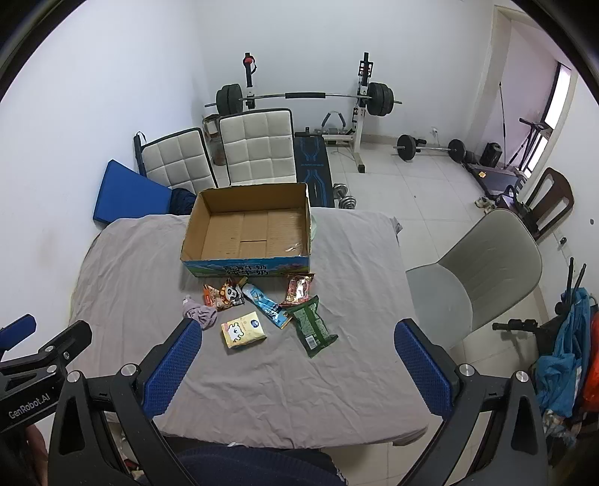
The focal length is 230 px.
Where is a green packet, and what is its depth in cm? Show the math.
Pixel: (313, 333)
Endpoints: (301, 303), (324, 348)
Size in the image = √((324 − 301)² + (348 − 303)²) = 51 px
Real size ≈ 12.4 cm
Depth = focal length × real size ÷ size in the image = 230 × 12.4 ÷ 51 = 55.9 cm
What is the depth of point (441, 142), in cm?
233.3
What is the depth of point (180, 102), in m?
1.348
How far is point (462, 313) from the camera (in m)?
0.838
